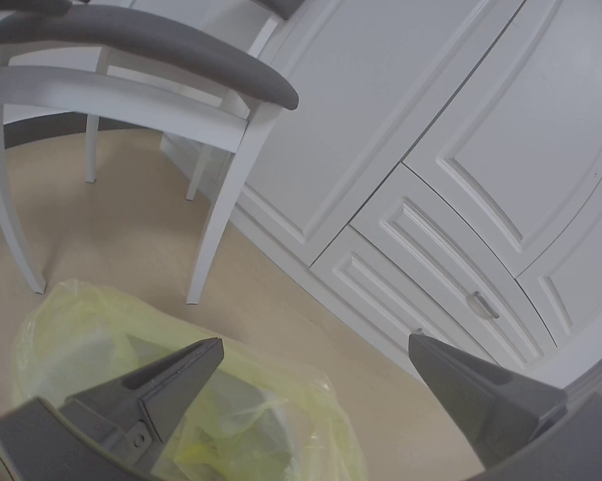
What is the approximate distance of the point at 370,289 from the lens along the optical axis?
1.668 ft

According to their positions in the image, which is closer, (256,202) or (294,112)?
(294,112)

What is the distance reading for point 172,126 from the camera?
164 millimetres

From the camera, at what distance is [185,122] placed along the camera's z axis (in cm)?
16.7

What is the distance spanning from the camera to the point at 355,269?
508 millimetres

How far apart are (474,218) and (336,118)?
36.8cm

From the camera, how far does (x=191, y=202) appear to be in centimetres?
62.0

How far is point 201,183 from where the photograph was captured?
658 mm

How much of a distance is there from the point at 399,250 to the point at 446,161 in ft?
0.718

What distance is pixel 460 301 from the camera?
0.401m

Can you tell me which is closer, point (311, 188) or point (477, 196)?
point (477, 196)

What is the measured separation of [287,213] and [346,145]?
229mm

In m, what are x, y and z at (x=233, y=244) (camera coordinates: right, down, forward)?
(-0.203, 0.014, 0.599)

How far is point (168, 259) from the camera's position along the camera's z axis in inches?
17.34

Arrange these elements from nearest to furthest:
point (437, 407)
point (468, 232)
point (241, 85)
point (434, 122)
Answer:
point (241, 85) < point (434, 122) < point (468, 232) < point (437, 407)

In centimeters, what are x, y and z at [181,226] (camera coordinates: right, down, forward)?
(-34.2, -3.9, 53.3)

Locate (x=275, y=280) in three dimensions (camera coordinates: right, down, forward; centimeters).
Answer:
(-7.5, 11.6, 59.0)

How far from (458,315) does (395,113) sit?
0.505 meters

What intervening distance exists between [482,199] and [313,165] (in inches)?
15.07

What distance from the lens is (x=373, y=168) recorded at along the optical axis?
405mm

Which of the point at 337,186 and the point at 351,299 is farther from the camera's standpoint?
the point at 351,299

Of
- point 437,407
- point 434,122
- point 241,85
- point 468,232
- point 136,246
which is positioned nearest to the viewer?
point 241,85

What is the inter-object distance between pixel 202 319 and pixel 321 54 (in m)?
0.639
